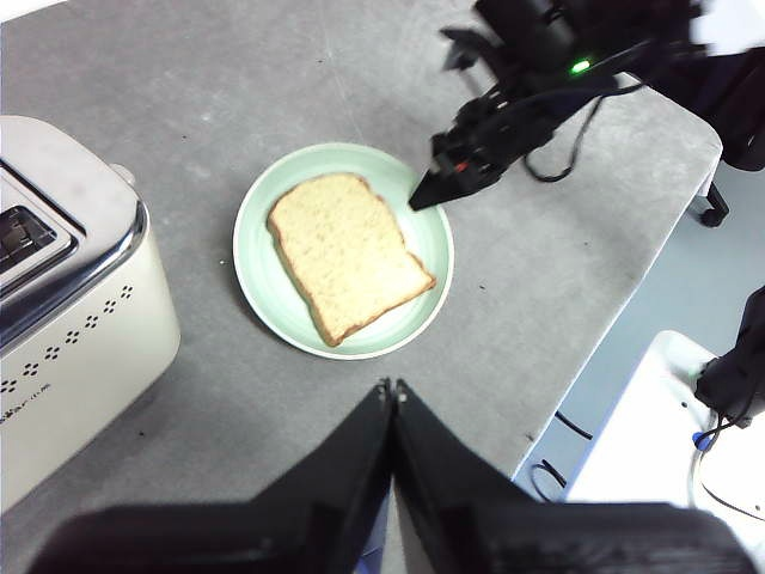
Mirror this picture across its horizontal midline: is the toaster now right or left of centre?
left
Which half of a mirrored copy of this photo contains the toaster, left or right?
right
